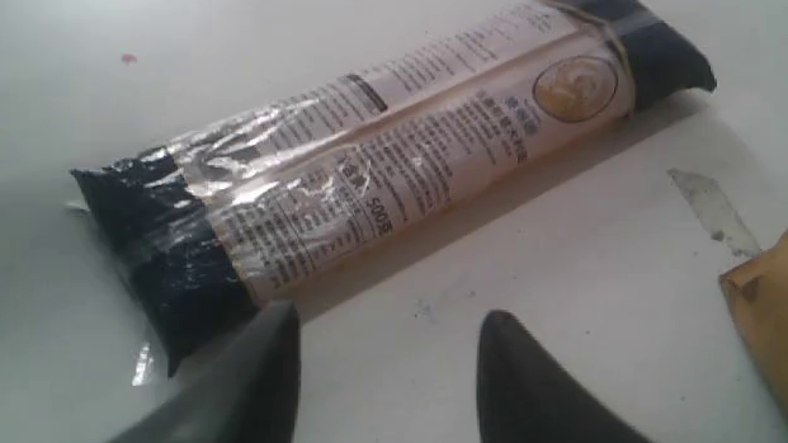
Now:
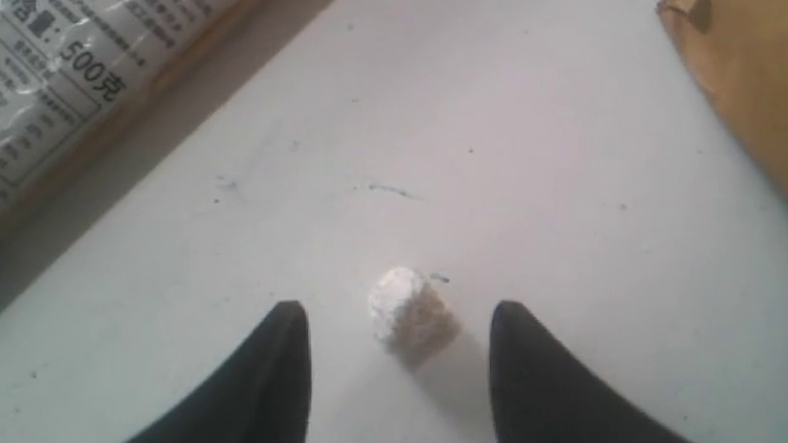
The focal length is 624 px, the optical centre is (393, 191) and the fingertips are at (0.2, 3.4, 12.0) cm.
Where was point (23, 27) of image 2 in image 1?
[347, 180]
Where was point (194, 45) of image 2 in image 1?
[433, 216]
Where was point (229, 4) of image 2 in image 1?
[459, 199]
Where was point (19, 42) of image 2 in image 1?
[343, 187]
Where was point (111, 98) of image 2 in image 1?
[382, 234]
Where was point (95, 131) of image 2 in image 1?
[365, 250]
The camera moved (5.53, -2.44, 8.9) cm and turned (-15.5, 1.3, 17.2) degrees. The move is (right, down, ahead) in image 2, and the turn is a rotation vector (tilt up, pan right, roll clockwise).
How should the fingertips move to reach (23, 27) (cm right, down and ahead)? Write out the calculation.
Same point in image 1: (347, 180)
Lens distortion: small
Corrected for the turn = (347, 180) rotated by (15.5, -1.3, -17.2) degrees = (304, 26)
Parallax in x = 304 − 23 = 281 px
Pixels from centre = 304 − 393 = -89 px
Depth = (focal length × move right − pixels from centre × move ahead) / parallax = (624 × 5.53 − (-89) × 8.9) / 281 = (3450.72 − (-792.1)) / 281 = 4242.82 / 281 = 15.1 cm
Right of the camera ≈ -8.8 cm
Down from the camera ≈ -3.9 cm
Offset = (right, down, depth) − fingertips = (-8.8, -3.9, 15.1) − (0.2, 3.4, 12.0) = (-9.0, -7.3, 3.1) cm
Between the fingers? no
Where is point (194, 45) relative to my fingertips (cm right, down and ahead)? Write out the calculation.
Same point in image 1: (433, 216)
Lens distortion: small
Corrected for the turn = (433, 216) rotated by (15.5, -1.3, -17.2) degrees = (400, 36)
Parallax in x = 400 − 194 = 206 px
Pixels from centre = 400 − 393 = 7 px
Depth = (focal length × move right − pixels from centre × move ahead) / parallax = (624 × 5.53 − 7 × 8.9) / 206 = (3450.72 − 62.3) / 206 = 3388.42 / 206 = 16.4 cm
Right of the camera = (x − centre x) × depth / focal length = (194 − 393) × 16.4 / 624 = -5.2 cm
Down from the camera = (y − centre y) × depth / focal length = (45 − 191) × 16.4 / 624 = -3.8 cm
Offset = (right, down, depth) − fingertips = (-5.2, -3.8, 16.4) − (0.2, 3.4, 12.0) = (-5.4, -7.2, 4.4) cm
Between the fingers? no
